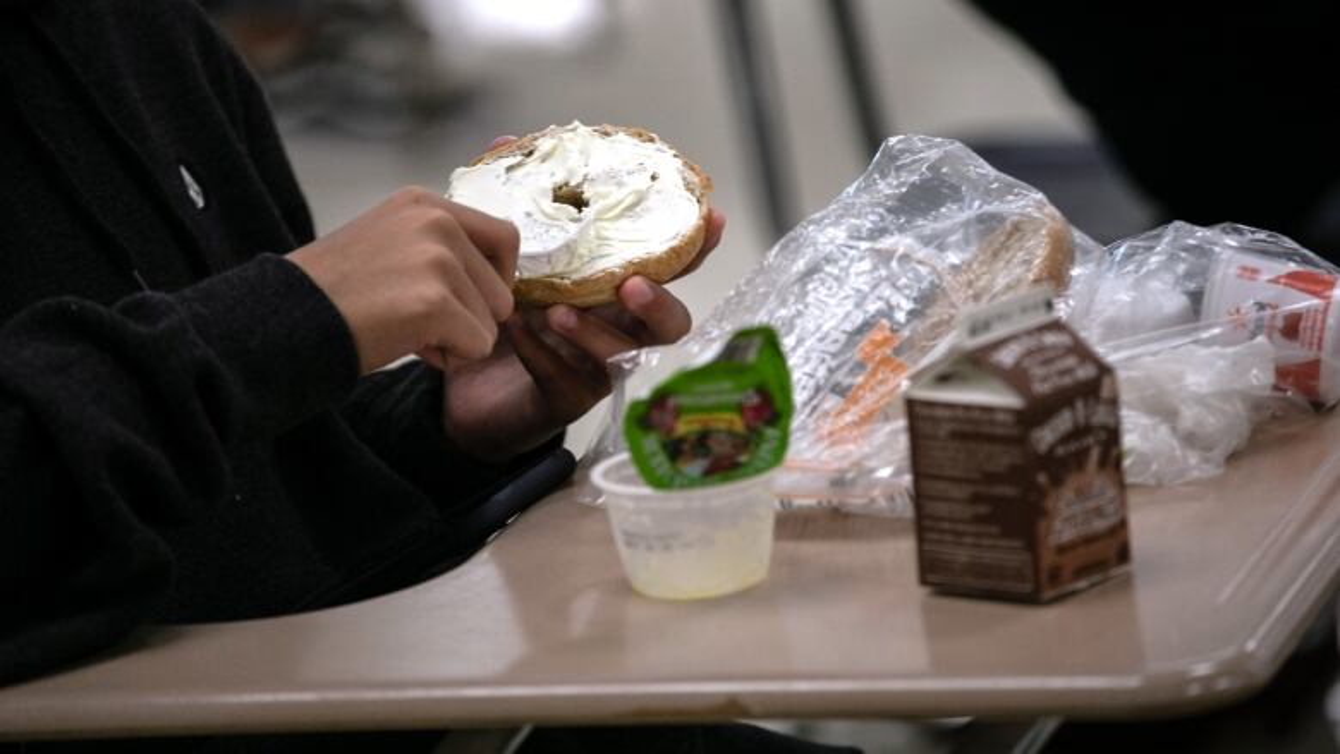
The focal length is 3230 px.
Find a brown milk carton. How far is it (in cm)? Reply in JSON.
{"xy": [1017, 459], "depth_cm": 106.6}
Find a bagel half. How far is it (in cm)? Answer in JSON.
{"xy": [591, 208], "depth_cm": 134.9}
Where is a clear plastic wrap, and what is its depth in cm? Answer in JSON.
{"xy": [873, 311], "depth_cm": 128.1}
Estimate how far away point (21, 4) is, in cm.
133.2
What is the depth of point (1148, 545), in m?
1.132
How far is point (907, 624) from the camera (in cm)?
107.6
